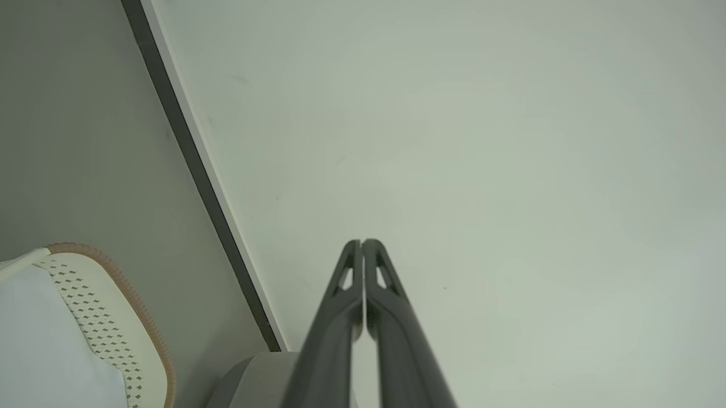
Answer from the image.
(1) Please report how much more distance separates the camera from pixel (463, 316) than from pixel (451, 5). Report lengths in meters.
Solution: 0.303
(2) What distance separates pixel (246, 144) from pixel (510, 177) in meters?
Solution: 0.607
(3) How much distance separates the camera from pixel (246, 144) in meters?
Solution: 0.709
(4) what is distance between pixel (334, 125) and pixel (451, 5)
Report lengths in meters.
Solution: 0.312
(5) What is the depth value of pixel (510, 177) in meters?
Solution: 0.697
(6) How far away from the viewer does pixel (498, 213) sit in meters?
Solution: 0.736
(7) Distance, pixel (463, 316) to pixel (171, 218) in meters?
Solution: 0.806
